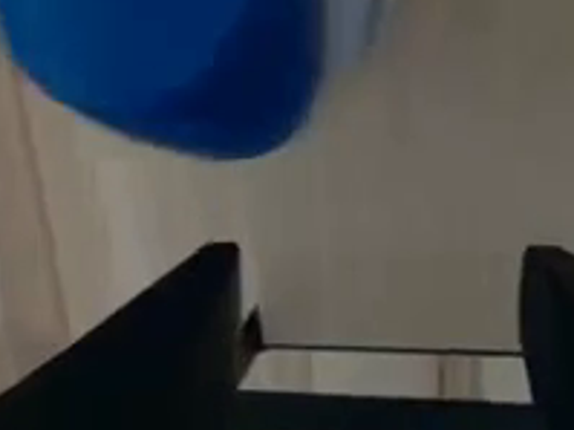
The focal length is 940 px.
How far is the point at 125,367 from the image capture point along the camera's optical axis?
74mm

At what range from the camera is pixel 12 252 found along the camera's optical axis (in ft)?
1.364

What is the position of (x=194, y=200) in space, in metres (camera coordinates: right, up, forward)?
(-0.037, 0.006, 0.382)

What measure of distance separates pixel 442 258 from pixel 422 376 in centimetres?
3.1

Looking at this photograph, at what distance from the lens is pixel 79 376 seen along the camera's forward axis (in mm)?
72

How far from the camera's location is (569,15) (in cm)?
17.7

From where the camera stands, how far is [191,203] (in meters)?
0.383

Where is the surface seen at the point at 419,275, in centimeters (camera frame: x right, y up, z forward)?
(2.9, -1.3, 20.5)

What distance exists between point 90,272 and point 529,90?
265mm

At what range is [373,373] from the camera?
0.719 feet

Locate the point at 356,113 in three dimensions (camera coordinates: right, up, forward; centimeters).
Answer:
(1.5, 2.1, 19.6)

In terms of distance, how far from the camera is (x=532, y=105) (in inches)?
7.28

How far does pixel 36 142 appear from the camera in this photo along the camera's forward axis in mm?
392

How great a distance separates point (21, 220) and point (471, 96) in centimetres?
26.9

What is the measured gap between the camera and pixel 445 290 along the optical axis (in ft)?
0.674

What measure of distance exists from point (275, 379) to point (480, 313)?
5.3 centimetres
